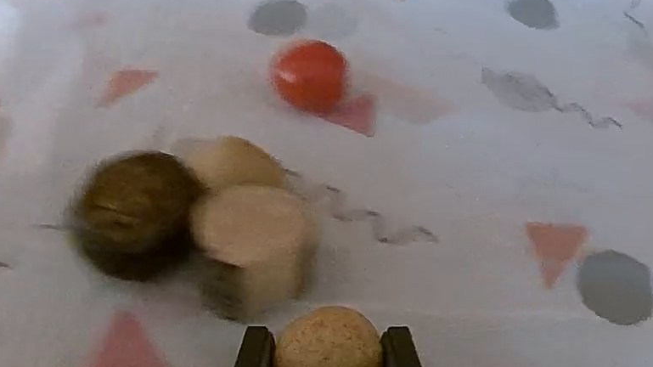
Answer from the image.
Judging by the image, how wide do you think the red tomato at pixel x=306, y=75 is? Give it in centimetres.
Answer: 3.0
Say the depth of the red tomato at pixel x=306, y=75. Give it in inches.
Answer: 7.8
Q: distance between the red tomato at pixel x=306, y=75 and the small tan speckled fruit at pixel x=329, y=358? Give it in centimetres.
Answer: 12.5
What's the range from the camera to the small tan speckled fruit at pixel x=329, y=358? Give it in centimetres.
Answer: 10.5
